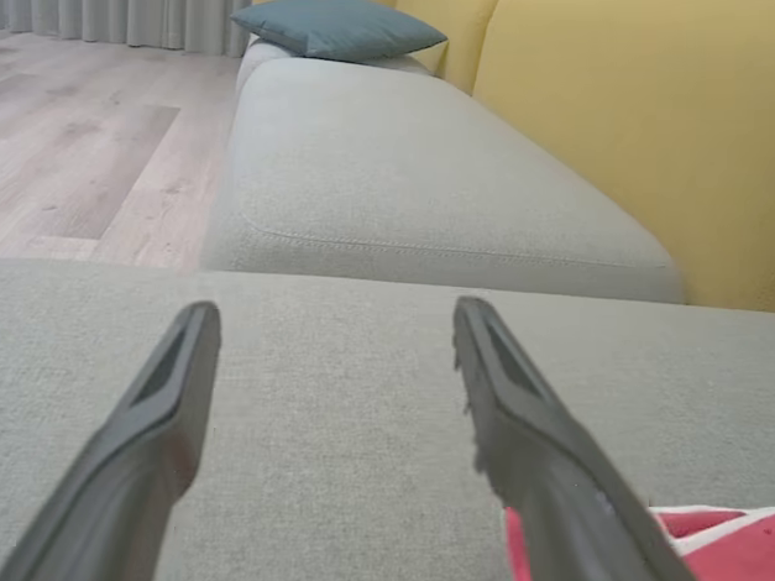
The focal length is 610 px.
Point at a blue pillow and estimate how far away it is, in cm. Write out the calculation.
Location: (340, 27)
Endpoints: (246, 29), (435, 29)
Span in the image = 435 - 246 = 189 px
True span: about 55.8 cm
Distance from the camera = focal length * true span / span in the image = 610 * 55.8 / 189 = 180.1 cm
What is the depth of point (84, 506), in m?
0.07
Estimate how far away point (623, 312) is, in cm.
48.3
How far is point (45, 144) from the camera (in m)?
1.78
